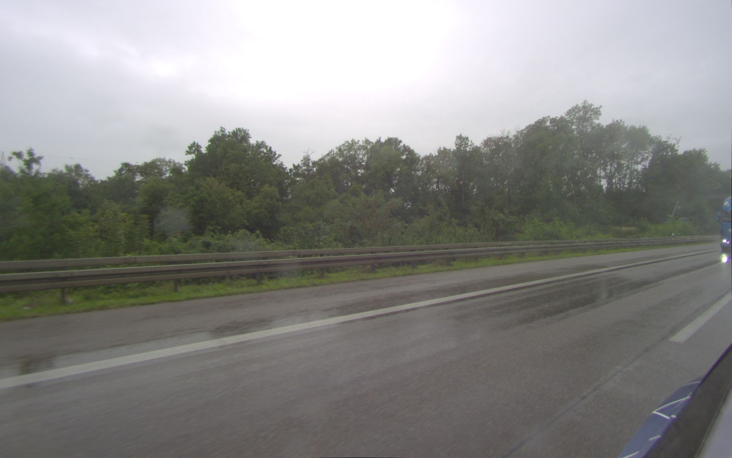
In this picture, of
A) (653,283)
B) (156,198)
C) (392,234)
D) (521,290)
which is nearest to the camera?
(521,290)

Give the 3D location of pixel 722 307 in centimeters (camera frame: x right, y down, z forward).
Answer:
(671, 148, 703)

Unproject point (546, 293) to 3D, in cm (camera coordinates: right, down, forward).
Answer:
(418, 149, 855)

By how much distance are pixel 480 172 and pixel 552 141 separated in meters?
15.5

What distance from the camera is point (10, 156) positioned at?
42.5 feet

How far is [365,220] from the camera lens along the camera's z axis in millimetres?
20041

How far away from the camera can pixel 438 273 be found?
1230 cm

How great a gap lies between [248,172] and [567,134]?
51.2 meters

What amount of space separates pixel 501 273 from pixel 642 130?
285ft

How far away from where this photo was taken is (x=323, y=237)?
16.6 metres

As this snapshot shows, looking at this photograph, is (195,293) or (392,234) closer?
(195,293)

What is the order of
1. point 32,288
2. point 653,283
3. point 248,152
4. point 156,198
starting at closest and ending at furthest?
point 32,288 → point 653,283 → point 248,152 → point 156,198

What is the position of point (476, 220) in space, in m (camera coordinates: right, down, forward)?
(9.09, -0.35, 29.80)

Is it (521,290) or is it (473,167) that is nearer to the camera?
(521,290)

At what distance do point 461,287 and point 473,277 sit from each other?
2.18m

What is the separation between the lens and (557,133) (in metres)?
59.4

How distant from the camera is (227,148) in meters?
65.8

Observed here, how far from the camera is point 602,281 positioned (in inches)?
416

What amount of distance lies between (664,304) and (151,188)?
7531 centimetres

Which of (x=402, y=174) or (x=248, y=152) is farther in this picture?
(x=402, y=174)

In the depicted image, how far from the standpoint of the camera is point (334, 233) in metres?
18.0

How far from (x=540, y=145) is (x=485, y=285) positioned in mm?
58585

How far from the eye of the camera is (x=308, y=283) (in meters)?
9.95
